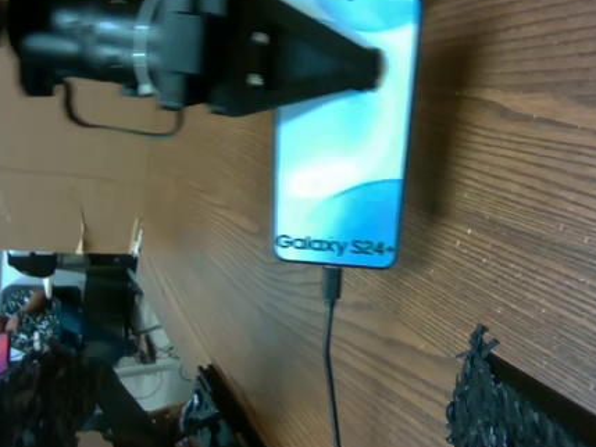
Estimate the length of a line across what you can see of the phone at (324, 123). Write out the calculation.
Real size: about 7.3 cm
Opposite edges: (275, 121), (408, 129)
Size in pixels = sqrt((408 - 275)^2 + (129 - 121)^2) = 133 px
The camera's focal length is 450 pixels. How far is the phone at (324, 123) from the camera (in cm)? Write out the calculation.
Depth = focal length * real size / size in pixels = 450 * 7.3 / 133 = 24.7 cm
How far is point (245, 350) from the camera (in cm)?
50.4
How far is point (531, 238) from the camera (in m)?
0.240
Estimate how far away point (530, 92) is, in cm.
24.6
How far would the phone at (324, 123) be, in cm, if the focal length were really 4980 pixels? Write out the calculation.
Depth = focal length * real size / size in pixels = 4980 * 7.3 / 133 = 273.3 cm
